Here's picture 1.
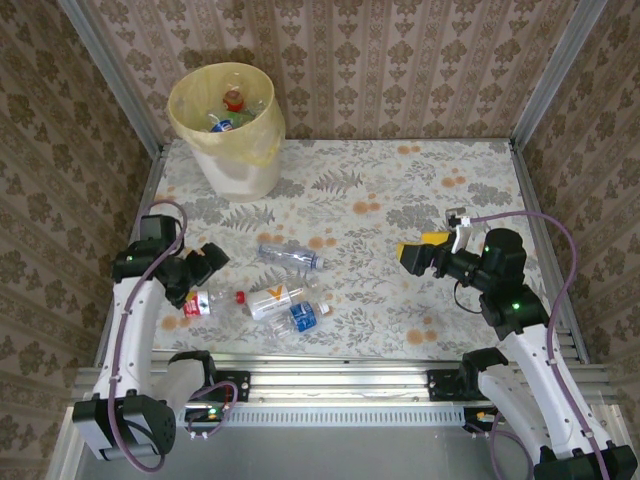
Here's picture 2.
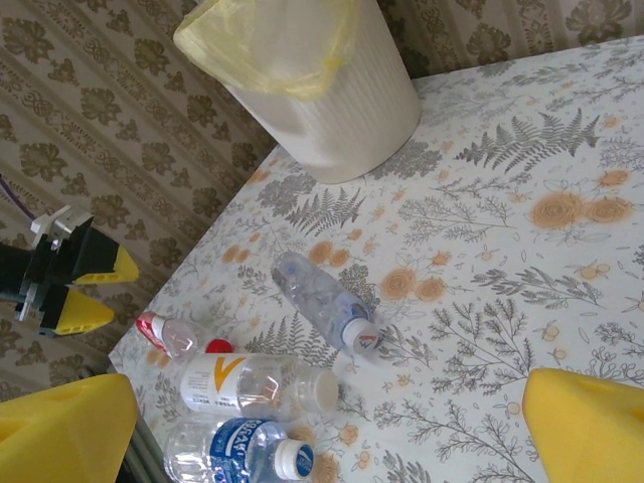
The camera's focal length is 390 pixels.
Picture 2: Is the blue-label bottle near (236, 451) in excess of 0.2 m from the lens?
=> yes
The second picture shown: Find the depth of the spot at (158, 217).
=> 0.810 m
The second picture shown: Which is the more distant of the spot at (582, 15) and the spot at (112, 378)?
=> the spot at (582, 15)
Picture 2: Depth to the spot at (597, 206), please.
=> 0.356 m
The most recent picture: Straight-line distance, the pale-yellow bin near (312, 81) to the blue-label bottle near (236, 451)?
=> 0.409 m
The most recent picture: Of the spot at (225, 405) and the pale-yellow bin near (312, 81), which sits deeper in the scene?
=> the pale-yellow bin near (312, 81)
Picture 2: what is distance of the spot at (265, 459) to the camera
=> 0.338 m
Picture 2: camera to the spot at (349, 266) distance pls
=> 0.498 m
